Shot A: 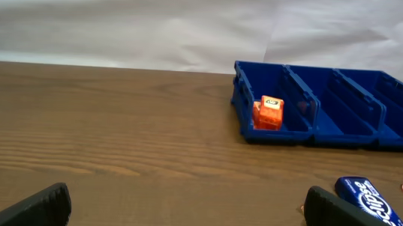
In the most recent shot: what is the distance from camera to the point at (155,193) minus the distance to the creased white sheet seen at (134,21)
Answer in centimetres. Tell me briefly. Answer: -25.0 centimeters, approximately.
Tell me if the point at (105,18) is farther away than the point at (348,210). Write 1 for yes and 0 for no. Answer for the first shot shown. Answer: 1
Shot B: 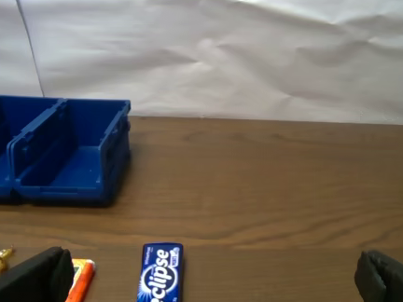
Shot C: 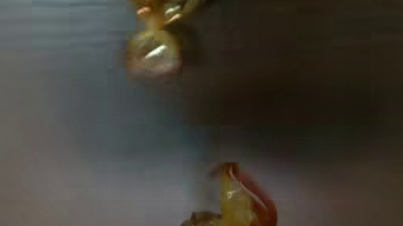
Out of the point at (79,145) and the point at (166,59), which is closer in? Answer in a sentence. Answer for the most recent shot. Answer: Pretty sure it's the point at (166,59).
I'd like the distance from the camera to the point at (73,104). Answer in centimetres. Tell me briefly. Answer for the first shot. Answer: Around 44.5 centimeters.
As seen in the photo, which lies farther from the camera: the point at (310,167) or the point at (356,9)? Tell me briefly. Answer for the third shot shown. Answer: The point at (310,167).
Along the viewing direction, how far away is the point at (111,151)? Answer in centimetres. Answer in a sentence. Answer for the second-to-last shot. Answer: The depth is 38.3 centimeters.
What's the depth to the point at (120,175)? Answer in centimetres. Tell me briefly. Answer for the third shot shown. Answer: Looks like 13.6 centimeters.
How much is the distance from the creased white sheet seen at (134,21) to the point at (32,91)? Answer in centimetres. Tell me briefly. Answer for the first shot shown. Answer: About 26.6 centimeters.
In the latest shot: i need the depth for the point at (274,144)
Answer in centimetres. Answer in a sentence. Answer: Its depth is about 12.9 centimeters.
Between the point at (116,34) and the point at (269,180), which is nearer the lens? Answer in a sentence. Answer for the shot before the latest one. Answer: Pretty sure it's the point at (269,180).
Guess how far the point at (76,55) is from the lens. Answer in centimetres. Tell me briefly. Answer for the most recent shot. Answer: 11.9 centimeters from the camera.
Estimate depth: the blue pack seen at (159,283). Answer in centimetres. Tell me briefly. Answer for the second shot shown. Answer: Around 25.8 centimeters.
